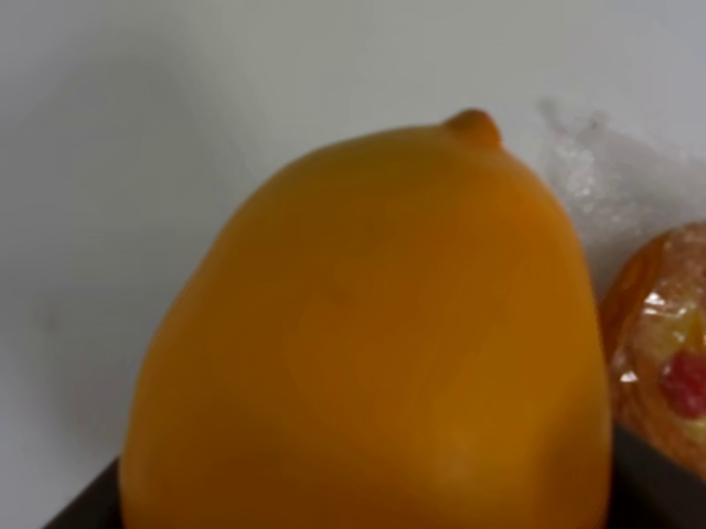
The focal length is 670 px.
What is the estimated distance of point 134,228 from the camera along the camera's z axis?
0.664ft

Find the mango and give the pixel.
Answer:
[375, 330]

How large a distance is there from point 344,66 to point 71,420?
0.134 m

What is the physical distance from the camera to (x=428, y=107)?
21.1cm

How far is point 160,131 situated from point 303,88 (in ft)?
0.149

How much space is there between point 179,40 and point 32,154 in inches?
2.19

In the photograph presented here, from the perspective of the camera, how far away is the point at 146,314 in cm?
20.1

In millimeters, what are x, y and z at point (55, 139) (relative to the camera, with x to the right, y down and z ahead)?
(-88, -36, 202)

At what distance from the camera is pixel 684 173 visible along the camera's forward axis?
215 mm

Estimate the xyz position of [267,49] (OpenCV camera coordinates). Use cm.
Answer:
(-2.6, -6.5, 20.8)

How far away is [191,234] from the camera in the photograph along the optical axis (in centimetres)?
20.3

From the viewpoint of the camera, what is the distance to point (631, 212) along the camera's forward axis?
0.213 meters

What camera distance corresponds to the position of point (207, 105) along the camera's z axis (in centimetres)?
20.6

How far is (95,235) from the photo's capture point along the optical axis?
0.202 m

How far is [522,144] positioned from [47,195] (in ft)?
0.477
